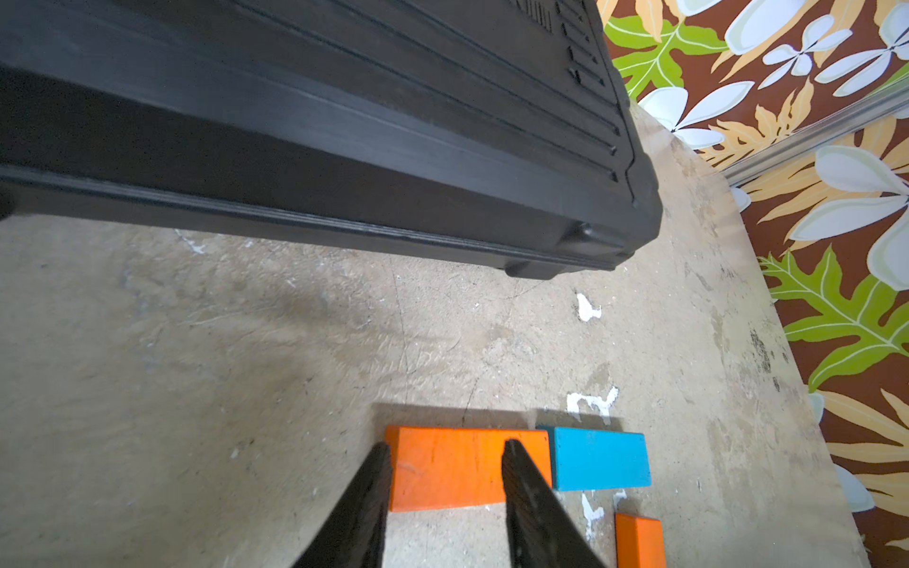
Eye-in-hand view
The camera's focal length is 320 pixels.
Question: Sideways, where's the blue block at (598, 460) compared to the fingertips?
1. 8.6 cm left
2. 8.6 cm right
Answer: 2

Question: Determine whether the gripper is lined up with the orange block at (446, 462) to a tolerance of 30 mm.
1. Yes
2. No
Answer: 2

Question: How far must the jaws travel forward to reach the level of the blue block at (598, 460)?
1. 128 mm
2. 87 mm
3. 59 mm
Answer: 3

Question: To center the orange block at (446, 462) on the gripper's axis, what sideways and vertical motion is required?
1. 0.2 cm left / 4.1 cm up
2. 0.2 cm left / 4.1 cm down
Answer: 2

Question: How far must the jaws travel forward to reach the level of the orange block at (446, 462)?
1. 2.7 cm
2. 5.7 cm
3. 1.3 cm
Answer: 1

